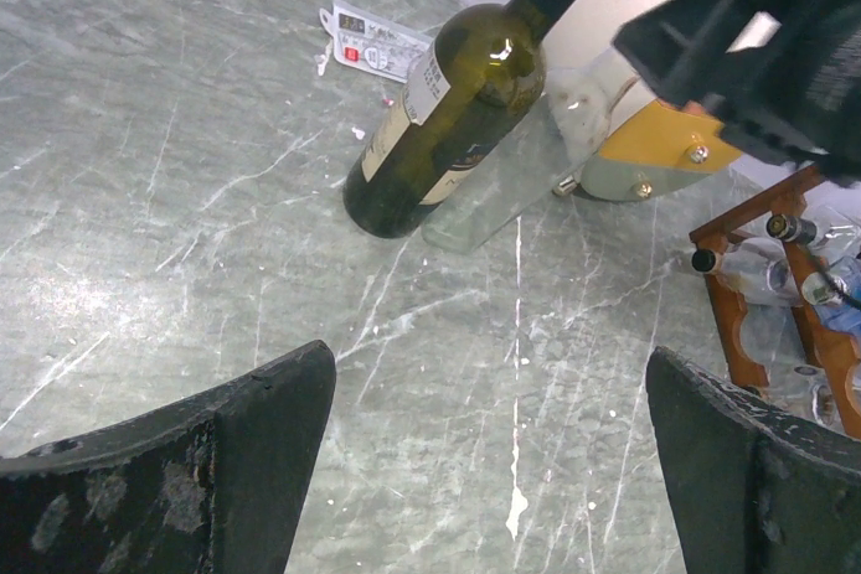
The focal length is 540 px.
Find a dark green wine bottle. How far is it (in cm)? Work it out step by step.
Location: (474, 87)
Edge pixels: (415, 67), (508, 132)
Size in the image = sqrt((508 - 415)^2 + (132 - 67)^2) = 113 px
Physical size: about 7.0 cm
Depth = focal length * physical size / size in the image = 540 * 7.0 / 113 = 33.5 cm
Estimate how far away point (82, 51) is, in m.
0.380
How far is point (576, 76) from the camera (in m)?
0.355
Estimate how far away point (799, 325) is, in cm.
82.2
